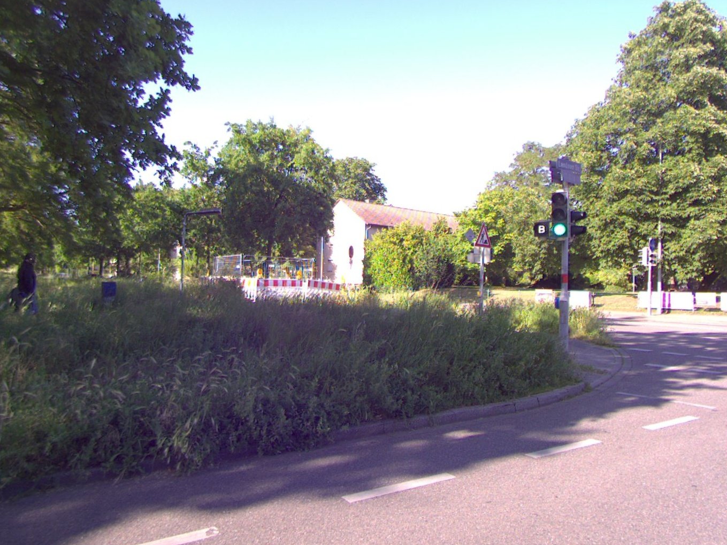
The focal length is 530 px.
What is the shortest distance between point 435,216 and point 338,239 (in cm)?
1118

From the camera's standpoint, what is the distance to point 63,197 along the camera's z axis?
29.4 metres

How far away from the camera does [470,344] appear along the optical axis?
23.7ft

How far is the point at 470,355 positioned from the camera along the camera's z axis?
6859 millimetres

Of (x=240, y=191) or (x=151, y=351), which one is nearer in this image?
(x=151, y=351)

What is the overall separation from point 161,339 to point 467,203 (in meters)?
37.0

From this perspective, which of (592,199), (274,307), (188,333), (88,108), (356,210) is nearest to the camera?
(88,108)

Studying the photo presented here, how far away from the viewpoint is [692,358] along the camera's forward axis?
427 inches

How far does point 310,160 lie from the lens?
31.6 m

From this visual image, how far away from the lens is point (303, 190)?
3062cm

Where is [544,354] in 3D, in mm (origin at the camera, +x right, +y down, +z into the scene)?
(2659, 1162, 8056)

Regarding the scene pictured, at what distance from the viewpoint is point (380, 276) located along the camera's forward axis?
47366 millimetres

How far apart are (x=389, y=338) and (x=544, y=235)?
185 inches

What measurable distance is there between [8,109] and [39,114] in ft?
1.12

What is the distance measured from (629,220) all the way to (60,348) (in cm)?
2964

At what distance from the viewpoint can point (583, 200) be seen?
32.0 m

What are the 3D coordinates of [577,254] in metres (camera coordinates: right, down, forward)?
(13.25, -1.10, 34.07)

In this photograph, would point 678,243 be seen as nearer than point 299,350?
No

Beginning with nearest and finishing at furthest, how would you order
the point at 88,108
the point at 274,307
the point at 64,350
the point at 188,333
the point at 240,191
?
1. the point at 88,108
2. the point at 64,350
3. the point at 188,333
4. the point at 274,307
5. the point at 240,191

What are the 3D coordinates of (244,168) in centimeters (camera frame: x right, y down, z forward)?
(-698, -581, 3017)

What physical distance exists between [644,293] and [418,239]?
22.6 m

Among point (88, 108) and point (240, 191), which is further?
point (240, 191)

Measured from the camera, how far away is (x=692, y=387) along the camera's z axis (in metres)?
7.96
